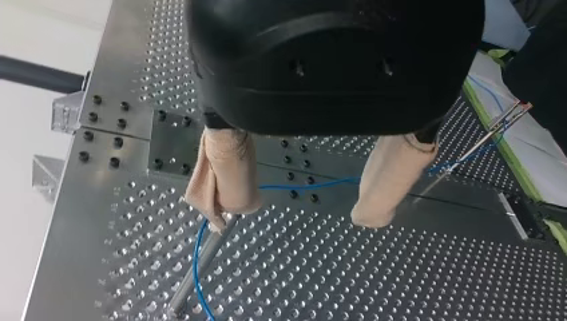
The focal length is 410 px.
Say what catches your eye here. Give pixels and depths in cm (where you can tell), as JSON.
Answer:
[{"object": "metal post", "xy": [202, 261], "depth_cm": 29.8}, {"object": "clip", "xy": [496, 130], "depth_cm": 66.0}, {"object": "cable", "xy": [321, 182]}]

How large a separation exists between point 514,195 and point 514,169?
108 mm

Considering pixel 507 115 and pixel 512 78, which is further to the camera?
pixel 512 78

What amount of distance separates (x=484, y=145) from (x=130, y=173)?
2.378 feet

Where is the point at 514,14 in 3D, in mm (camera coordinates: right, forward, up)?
(839, 1511, 591)

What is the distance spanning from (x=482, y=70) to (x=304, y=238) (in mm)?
981

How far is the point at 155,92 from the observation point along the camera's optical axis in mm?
528

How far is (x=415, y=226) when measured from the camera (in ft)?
1.919

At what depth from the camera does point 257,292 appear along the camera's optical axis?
41.2 cm

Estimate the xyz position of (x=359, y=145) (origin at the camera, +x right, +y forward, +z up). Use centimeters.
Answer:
(11.5, 65.7, 4.6)

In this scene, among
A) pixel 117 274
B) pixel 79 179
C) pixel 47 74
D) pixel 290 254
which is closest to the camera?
pixel 117 274

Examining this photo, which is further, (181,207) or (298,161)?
(298,161)

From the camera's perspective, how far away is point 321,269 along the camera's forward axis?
0.463m

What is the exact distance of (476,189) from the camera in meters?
0.731

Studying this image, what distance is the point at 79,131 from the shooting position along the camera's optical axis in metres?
0.439

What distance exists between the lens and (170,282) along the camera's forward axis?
1.233 feet

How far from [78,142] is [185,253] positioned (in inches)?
6.52

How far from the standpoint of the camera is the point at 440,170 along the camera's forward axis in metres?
0.717
